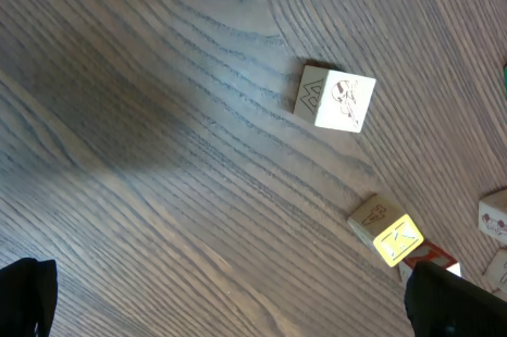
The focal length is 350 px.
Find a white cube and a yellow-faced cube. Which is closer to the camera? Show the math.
White cube: at (333, 99), depth ≈ 18.7 cm
Yellow-faced cube: at (382, 224), depth ≈ 22.8 cm
Compare the depths: 18.7 < 22.8
Closer to the camera: white cube
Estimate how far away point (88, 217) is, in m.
0.209
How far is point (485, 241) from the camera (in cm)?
29.6
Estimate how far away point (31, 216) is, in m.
0.201
